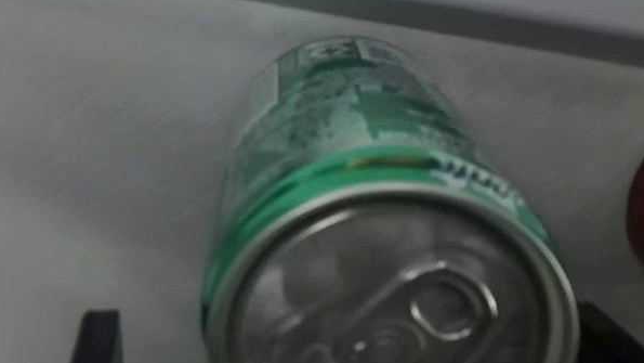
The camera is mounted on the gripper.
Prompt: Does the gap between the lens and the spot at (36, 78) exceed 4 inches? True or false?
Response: True

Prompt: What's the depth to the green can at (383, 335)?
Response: 5 inches

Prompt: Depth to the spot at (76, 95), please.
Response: 8 inches

